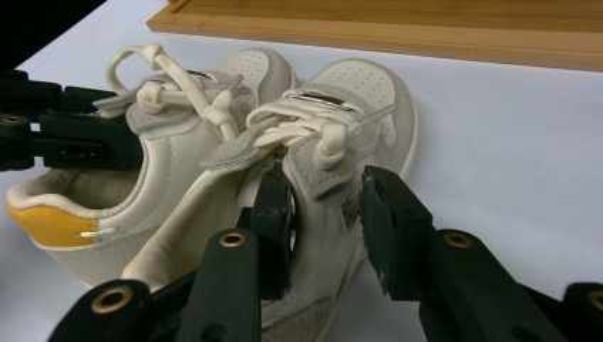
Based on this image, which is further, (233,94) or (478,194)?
(478,194)

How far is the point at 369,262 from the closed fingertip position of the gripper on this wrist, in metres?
0.038

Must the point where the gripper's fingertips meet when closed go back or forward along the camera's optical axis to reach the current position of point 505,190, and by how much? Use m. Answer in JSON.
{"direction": "forward", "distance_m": 0.028}

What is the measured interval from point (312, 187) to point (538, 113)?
0.144 metres

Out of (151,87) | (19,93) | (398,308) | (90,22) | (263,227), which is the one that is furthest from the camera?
(90,22)

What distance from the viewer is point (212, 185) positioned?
0.098m

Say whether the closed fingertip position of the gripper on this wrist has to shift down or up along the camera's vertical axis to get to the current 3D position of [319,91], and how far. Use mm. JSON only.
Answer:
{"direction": "up", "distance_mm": 41}

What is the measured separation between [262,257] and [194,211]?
0.035 m

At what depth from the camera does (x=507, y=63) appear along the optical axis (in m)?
0.184

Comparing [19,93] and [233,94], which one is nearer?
[233,94]

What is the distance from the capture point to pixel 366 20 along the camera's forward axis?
0.236 metres

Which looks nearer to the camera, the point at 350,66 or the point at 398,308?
the point at 398,308

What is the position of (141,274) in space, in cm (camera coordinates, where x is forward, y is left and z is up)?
(8.5, 4.4, -2.9)

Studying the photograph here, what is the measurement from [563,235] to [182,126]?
151 millimetres

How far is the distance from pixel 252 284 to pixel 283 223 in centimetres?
2.0

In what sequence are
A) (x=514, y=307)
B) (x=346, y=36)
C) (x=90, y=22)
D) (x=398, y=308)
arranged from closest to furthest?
(x=514, y=307)
(x=398, y=308)
(x=346, y=36)
(x=90, y=22)

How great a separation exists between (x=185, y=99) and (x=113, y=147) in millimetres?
38

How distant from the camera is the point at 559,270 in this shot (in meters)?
0.117

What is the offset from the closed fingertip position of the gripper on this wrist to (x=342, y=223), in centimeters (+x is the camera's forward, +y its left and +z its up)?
(-1.7, -0.4, -0.9)

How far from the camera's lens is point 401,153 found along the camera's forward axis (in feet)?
0.468

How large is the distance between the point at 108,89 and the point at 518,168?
1.042 ft

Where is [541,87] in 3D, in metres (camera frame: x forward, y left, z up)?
(0.168, -0.131, 0.045)

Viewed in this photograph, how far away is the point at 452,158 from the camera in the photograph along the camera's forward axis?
0.156 m

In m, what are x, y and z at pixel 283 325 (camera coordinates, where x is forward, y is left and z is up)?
(0.088, 0.005, -0.044)

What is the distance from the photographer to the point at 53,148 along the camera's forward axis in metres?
0.102

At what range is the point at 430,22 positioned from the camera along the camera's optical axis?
0.216 metres

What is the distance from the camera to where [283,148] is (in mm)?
106
